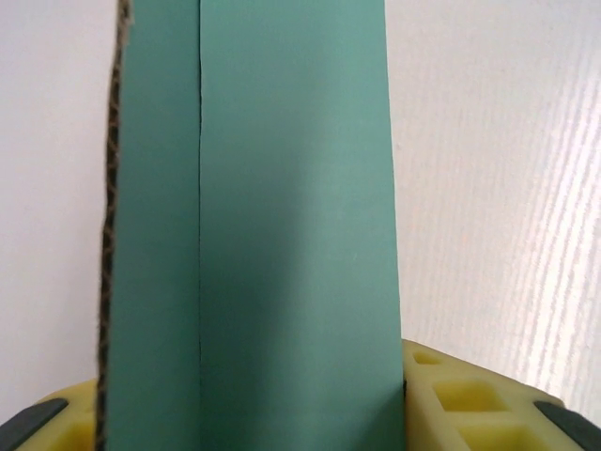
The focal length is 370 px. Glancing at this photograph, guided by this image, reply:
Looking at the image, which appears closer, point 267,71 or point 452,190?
point 267,71

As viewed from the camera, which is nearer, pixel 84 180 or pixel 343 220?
pixel 343 220

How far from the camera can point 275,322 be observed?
6.8 cm

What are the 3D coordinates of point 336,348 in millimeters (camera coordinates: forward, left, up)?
(68, -7, -23)

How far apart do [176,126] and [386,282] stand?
0.155 ft

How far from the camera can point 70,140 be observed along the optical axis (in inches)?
8.12

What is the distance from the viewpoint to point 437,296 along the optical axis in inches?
6.65

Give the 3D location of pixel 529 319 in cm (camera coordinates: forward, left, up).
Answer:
(16.1, -10.3, -4.2)

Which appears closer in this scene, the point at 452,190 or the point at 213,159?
the point at 213,159

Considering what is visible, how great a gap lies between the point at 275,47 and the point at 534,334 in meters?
0.163

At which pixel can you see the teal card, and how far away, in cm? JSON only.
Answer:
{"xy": [283, 236], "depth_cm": 6.9}

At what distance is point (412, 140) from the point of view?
0.172 meters

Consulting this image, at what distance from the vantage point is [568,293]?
159 mm

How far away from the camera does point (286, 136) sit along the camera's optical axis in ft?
0.228

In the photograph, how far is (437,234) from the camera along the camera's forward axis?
0.169 m

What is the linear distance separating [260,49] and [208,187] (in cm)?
2.8

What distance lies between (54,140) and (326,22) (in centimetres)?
20.0

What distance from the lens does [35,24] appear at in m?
0.212
